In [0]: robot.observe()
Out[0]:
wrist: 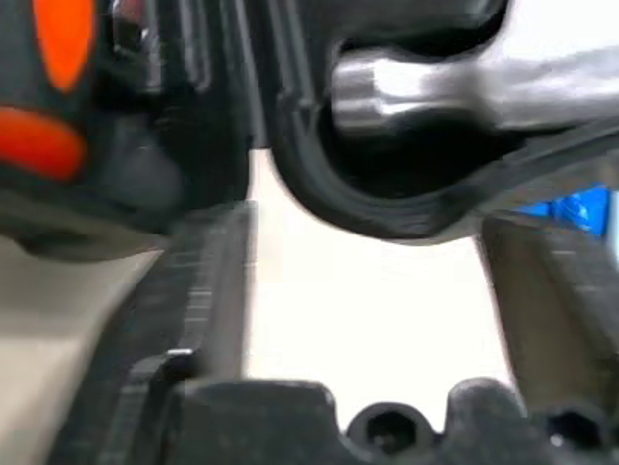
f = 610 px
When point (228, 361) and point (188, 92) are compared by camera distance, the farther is point (188, 92).
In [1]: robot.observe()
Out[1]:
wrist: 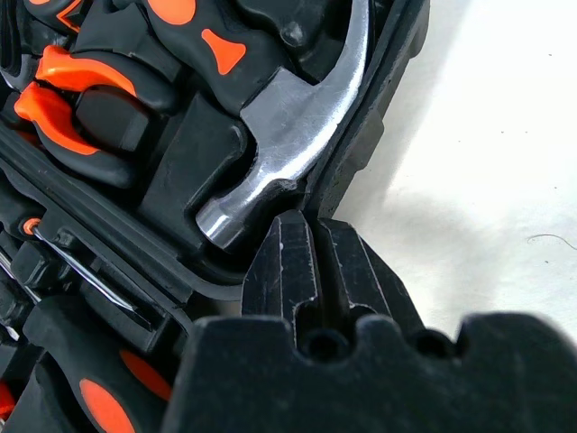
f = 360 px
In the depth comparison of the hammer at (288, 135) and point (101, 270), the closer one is the hammer at (288, 135).
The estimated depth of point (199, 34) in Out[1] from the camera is thirteen centimetres.
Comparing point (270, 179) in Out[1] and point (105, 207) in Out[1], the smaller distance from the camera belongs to point (270, 179) in Out[1].
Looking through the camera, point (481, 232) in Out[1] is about twelve centimetres away.
